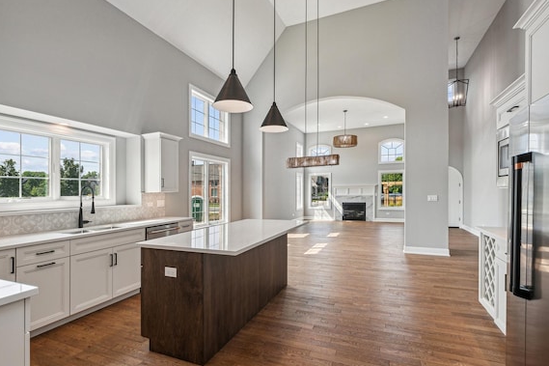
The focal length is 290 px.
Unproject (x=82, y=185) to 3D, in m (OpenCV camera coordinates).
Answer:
(-2.64, 0.04, 3.84)

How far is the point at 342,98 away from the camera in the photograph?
6.73m

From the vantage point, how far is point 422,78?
19.8 ft

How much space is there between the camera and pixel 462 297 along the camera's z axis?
360cm

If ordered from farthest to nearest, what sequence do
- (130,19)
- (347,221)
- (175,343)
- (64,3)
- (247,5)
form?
(347,221) > (247,5) > (130,19) > (64,3) > (175,343)

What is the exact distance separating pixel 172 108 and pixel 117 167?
1.54 m

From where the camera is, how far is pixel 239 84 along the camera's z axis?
8.89 ft

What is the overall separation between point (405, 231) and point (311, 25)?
5.20 metres

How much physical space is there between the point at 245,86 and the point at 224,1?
8.05 ft

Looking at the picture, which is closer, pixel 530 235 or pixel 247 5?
pixel 530 235

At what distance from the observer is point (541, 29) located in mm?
2324

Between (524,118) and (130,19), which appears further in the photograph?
(130,19)

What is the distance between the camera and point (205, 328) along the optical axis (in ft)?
7.17

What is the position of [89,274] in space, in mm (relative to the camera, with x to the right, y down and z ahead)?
(-1958, 968, 2946)

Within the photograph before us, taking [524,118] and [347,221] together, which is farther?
[347,221]

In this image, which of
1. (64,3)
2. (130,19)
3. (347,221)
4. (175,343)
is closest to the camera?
(175,343)

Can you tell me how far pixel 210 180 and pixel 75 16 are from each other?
3731mm

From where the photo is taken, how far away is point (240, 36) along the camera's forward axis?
617 centimetres

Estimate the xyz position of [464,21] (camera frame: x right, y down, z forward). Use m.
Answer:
(4.63, -3.93, 7.18)

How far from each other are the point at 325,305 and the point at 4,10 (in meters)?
4.58

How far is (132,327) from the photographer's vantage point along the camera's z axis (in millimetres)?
2720

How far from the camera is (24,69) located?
9.78 ft

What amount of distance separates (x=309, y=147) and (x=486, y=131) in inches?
268
